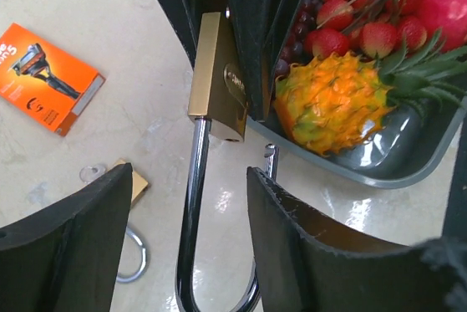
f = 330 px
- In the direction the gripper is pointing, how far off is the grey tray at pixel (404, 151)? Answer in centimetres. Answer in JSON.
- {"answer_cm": 12.8}
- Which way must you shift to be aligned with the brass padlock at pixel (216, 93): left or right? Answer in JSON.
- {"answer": "right"}
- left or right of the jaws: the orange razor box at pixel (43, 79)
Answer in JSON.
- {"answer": "left"}
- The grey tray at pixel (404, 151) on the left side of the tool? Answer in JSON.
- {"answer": false}
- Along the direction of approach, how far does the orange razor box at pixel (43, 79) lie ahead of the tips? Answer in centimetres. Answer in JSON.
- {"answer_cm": 25.9}
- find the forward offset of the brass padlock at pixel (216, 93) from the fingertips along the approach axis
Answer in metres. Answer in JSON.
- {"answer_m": 0.013}
